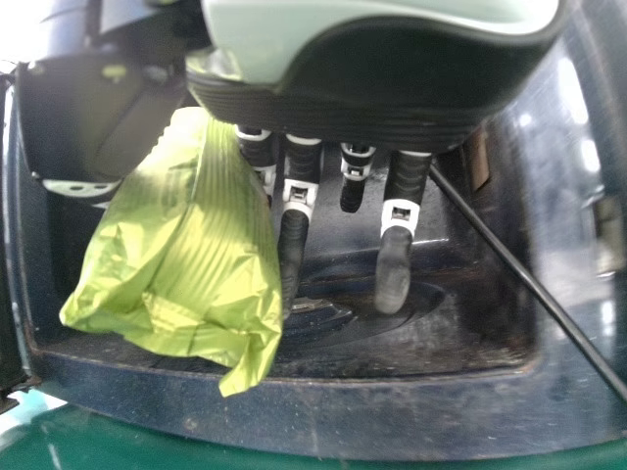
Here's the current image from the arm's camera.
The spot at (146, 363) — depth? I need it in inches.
6.5 inches
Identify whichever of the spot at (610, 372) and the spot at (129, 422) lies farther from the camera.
the spot at (129, 422)
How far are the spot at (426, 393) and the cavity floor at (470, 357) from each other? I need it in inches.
0.9 inches
